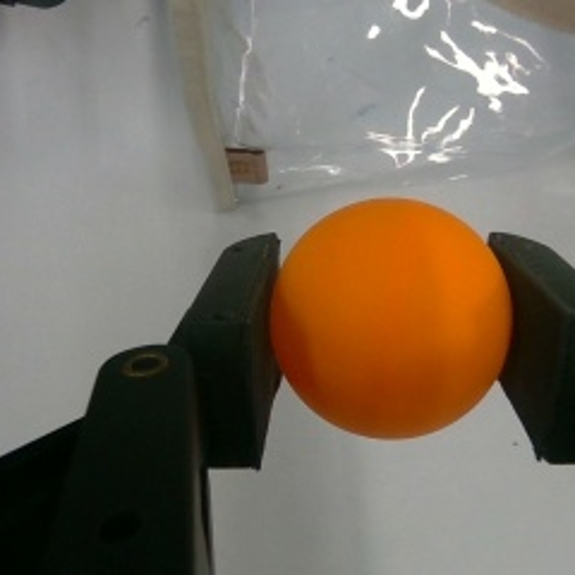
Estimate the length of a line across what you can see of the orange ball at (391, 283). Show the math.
Actual size ≈ 4.2 cm
Edges: (391, 200), (391, 437)
Apparent size = 437 − 200 = 237 px
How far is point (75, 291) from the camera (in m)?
0.278
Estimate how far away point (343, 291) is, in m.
0.085
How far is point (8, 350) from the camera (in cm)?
27.5
